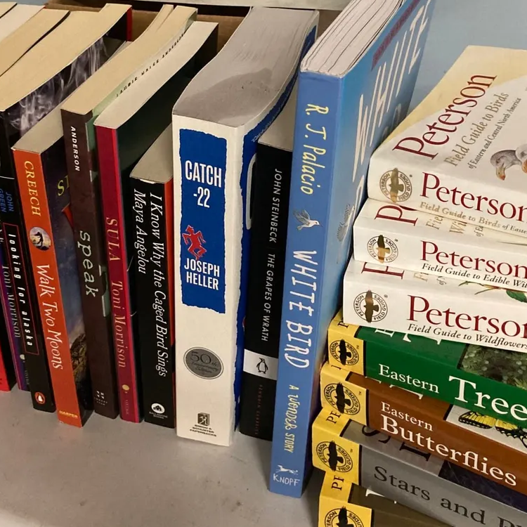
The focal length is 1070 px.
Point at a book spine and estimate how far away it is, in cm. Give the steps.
Location: (305, 283)
Edges: (290, 494), (320, 78)
Size in the image = sqrt((320 - 290)^2 + (494 - 78)^2) = 417 px
Physical size: about 23.5 cm
Distance from the camera = focal length * physical size / size in the image = 1070 * 23.5 / 417 = 60.3 cm
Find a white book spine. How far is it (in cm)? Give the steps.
Location: (206, 278)
Edges: (206, 124), (206, 440)
Size in the image = 440 - 124 = 316 px
Physical size: about 18.9 cm
Distance from the camera = focal length * physical size / size in the image = 1070 * 18.9 / 316 = 64.0 cm
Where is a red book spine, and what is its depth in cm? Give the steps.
Location: (119, 273)
Edges: (102, 126), (131, 421)
Size in the image = sqrt((131 - 102)^2 + (421 - 126)^2) = 296 px
Physical size: about 18.6 cm
Distance from the camera = focal length * physical size / size in the image = 1070 * 18.6 / 296 = 67.2 cm
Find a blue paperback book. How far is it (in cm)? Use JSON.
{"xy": [339, 164], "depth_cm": 56.3}
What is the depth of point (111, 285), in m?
0.68
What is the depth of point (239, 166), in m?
0.60
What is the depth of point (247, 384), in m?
0.69
